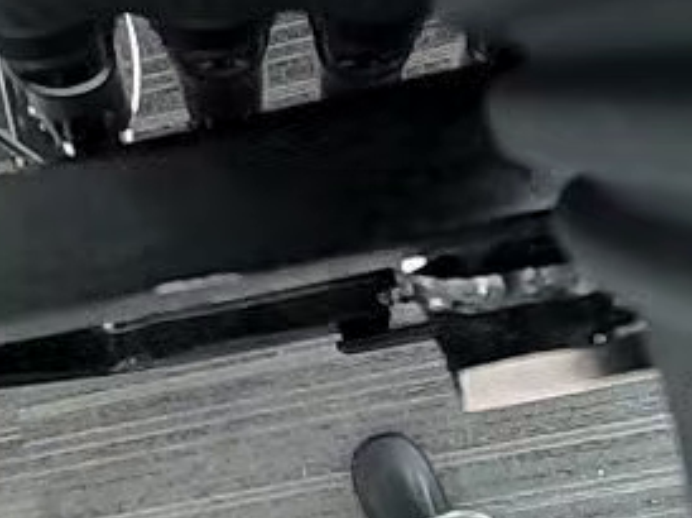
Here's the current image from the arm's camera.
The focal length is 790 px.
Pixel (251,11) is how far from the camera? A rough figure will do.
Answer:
10 cm
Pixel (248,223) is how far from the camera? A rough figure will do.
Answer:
10 cm
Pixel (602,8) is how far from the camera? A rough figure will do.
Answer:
7 cm
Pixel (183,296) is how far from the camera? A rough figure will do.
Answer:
10 cm
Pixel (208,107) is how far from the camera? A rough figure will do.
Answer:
15 cm
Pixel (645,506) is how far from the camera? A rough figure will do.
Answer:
66 cm
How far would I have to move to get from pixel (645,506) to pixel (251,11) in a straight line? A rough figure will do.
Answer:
67 cm
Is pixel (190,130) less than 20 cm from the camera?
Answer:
yes
